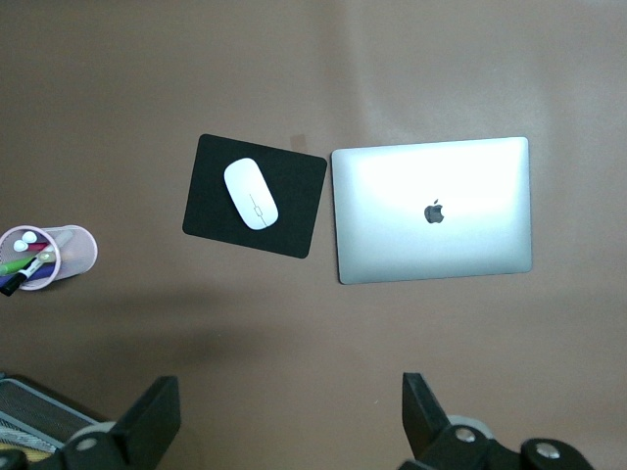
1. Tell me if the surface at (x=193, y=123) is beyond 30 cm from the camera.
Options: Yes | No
Yes
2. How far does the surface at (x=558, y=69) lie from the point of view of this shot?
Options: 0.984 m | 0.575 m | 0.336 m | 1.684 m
0.575 m
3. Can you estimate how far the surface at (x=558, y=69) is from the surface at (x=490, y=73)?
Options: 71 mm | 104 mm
104 mm
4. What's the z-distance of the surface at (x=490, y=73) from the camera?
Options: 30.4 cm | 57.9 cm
57.9 cm
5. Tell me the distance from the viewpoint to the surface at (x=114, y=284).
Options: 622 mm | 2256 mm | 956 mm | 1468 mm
622 mm
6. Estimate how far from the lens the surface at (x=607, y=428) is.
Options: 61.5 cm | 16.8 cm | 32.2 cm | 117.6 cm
61.5 cm
